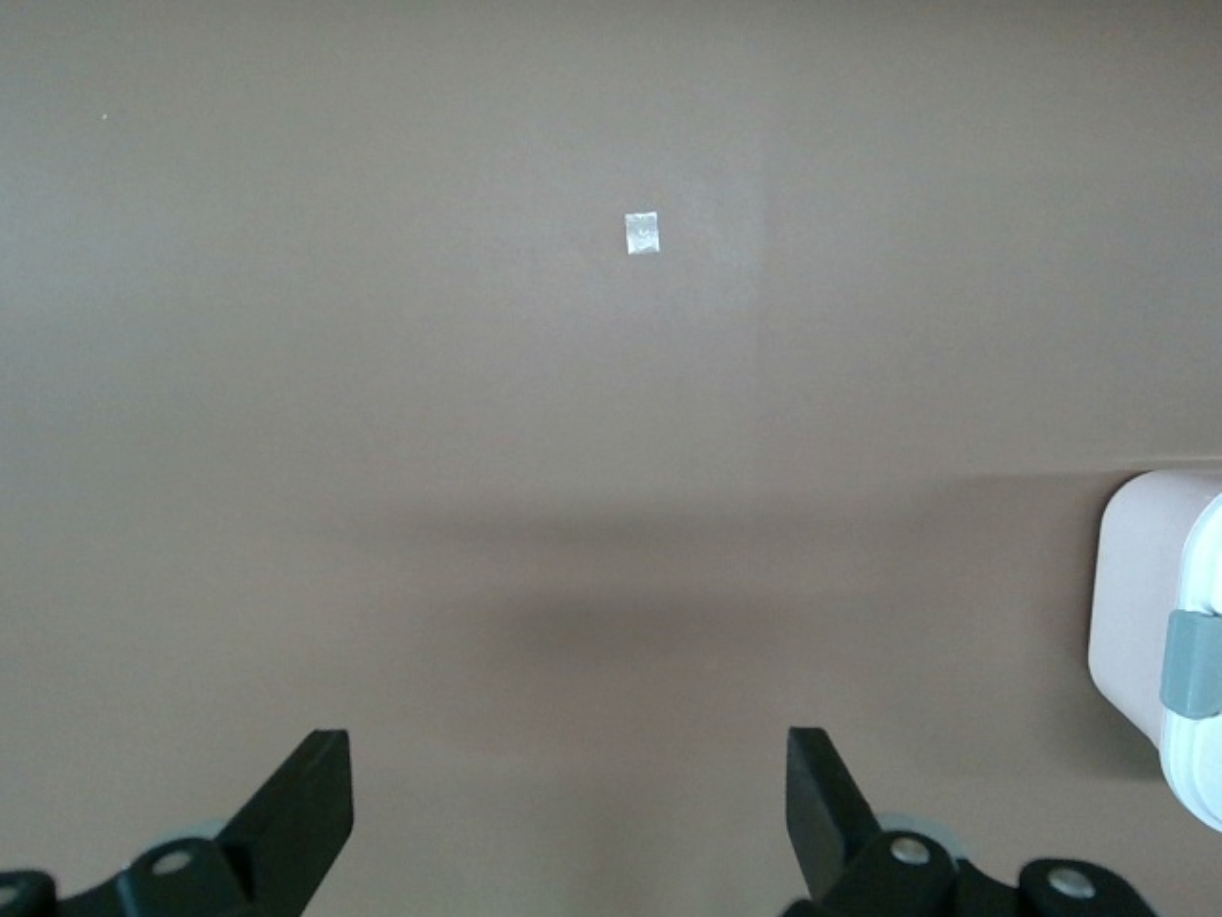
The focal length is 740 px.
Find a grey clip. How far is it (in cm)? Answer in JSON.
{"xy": [1194, 635], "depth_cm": 43.7}
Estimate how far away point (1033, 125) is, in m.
0.52
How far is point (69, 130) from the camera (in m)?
0.55
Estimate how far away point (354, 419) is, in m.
0.58
